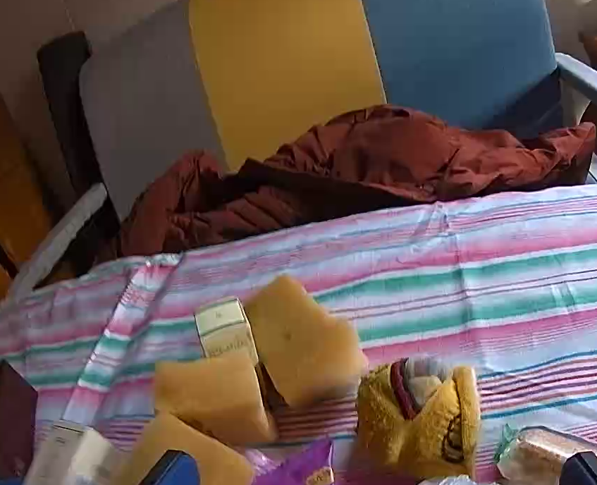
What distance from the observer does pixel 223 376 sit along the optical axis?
0.22m

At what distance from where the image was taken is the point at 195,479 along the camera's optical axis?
105 mm

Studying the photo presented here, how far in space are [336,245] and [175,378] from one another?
218 millimetres

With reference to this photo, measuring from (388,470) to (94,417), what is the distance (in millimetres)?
274

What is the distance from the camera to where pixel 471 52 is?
785 millimetres

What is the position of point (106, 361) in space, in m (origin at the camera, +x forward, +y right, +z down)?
(0.394, -0.197, 0.109)

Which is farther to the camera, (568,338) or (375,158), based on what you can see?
(375,158)

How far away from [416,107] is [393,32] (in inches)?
6.74

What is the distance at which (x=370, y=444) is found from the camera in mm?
201

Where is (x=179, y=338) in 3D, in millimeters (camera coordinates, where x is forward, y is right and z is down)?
(372, -108, 81)

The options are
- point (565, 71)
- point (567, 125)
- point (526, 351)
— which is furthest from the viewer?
point (567, 125)

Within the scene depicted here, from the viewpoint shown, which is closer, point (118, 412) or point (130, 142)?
point (118, 412)

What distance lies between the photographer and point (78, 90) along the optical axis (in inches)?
44.06

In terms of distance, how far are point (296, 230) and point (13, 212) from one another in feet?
4.26

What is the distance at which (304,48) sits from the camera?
2.834ft

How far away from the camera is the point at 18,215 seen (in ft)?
4.26

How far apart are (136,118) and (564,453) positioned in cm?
110.5

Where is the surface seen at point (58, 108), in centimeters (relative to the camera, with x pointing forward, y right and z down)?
(112.8, -73.4, -43.0)

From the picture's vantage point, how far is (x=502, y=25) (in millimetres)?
749

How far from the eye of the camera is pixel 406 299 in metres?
0.32

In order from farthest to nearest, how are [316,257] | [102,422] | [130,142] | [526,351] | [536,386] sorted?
[130,142], [316,257], [102,422], [526,351], [536,386]

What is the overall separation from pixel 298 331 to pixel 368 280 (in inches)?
4.35

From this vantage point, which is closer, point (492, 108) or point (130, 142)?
point (492, 108)
